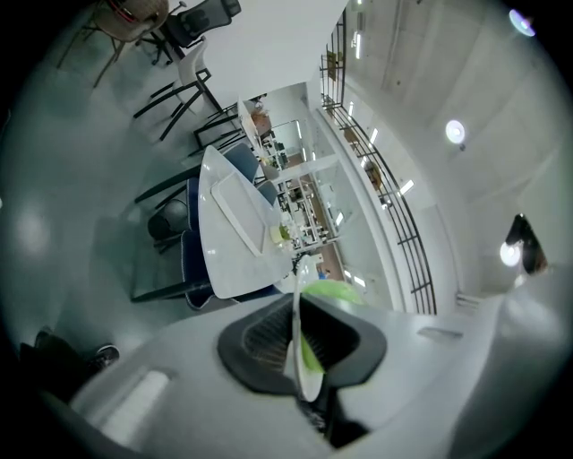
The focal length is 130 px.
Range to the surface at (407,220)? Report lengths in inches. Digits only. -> 115.0
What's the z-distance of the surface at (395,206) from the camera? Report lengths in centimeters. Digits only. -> 305.7
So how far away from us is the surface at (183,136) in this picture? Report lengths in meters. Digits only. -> 1.204
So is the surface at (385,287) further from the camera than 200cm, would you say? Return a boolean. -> true
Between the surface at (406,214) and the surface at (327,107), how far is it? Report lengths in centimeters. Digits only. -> 455.2
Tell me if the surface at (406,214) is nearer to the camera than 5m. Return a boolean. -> true
